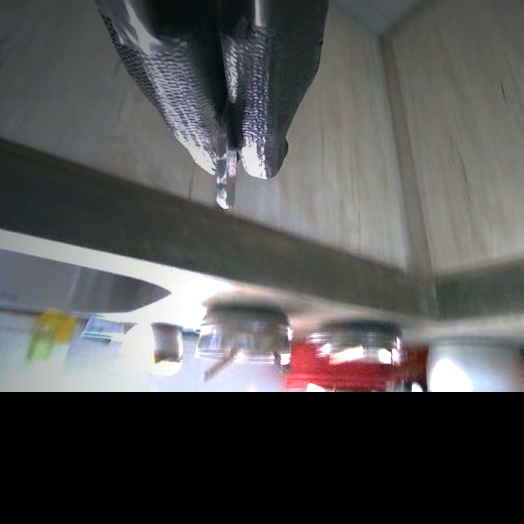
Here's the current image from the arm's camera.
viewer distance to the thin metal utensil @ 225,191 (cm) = 8.5
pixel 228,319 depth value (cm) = 54.7
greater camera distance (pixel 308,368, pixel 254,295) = pixel 308,368
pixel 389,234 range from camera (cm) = 69.6
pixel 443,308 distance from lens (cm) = 64.2
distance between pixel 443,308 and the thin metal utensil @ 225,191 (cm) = 67.7
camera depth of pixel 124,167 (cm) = 42.5
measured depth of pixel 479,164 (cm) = 67.1
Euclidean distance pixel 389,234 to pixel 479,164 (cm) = 20.9
